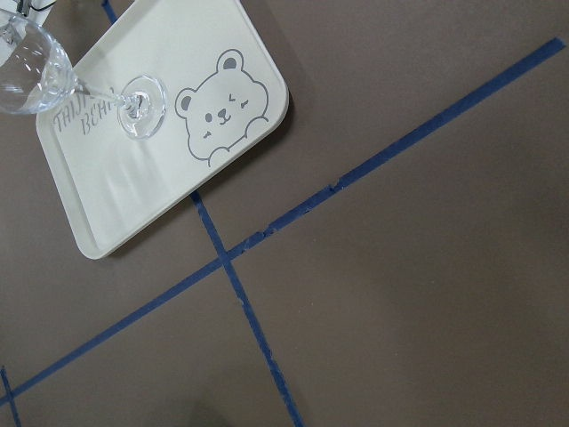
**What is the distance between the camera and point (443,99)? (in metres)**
0.317 m

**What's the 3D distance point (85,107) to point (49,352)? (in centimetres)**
31.0 cm

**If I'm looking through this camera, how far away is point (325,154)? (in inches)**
14.1 in

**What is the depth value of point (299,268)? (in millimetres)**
367 mm

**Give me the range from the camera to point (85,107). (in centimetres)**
49.7 cm

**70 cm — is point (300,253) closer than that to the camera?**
yes

